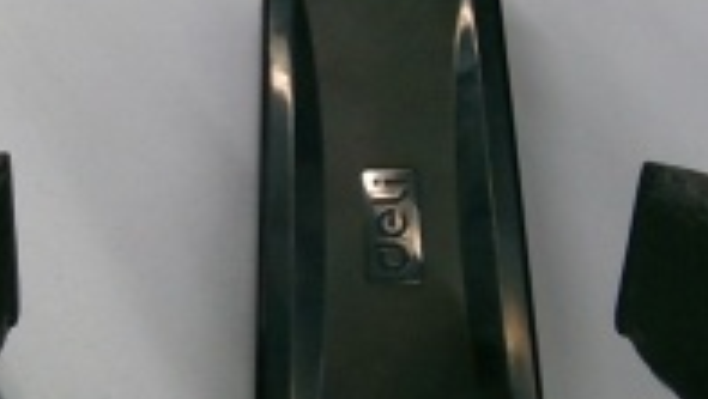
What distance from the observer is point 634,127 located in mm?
186

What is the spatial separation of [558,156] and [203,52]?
8.4cm

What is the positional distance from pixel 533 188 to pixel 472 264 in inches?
1.66

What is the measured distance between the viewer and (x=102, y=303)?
16.1 centimetres

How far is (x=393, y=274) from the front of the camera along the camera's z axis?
14.2 cm

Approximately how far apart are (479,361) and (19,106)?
114 millimetres

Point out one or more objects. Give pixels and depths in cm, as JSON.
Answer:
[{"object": "eraser", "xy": [389, 285], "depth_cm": 14.1}]

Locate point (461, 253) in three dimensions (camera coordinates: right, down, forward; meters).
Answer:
(0.018, 0.009, 0.144)

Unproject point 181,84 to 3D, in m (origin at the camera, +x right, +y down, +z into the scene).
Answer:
(-0.040, -0.027, 0.178)

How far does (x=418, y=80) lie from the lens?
0.15 meters

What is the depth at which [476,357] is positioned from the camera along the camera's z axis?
0.14 meters

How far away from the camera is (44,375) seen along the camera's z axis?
0.510 feet

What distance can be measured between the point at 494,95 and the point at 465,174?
0.02 meters

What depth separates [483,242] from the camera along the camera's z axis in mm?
145

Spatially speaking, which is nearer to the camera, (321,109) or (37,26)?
(321,109)

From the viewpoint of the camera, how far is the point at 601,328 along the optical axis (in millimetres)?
172

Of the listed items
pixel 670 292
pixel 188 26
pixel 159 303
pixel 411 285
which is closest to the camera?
pixel 670 292
